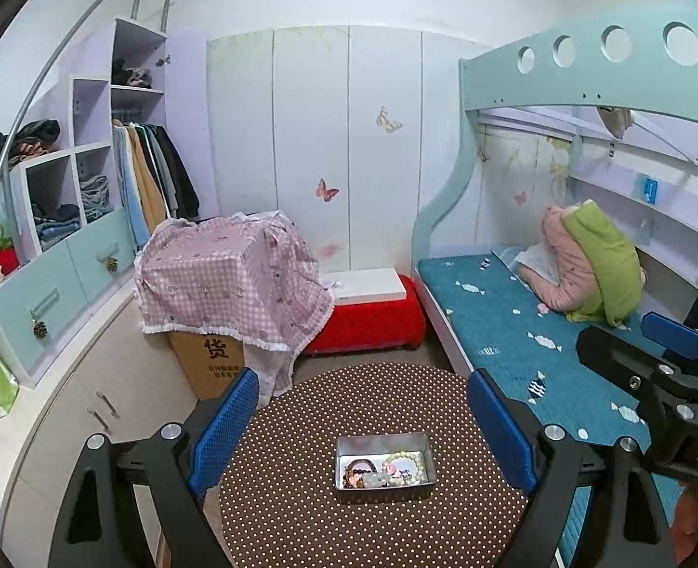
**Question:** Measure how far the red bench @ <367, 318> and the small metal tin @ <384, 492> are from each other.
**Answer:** 116.5 cm.

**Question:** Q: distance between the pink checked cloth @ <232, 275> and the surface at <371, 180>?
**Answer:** 92.4 cm.

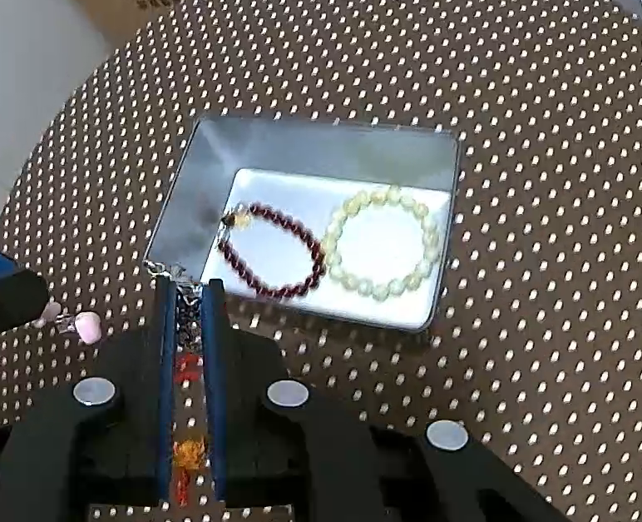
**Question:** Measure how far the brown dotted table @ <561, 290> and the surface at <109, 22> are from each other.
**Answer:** 118.9 cm.

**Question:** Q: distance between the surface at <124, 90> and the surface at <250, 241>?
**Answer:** 18.2 cm.

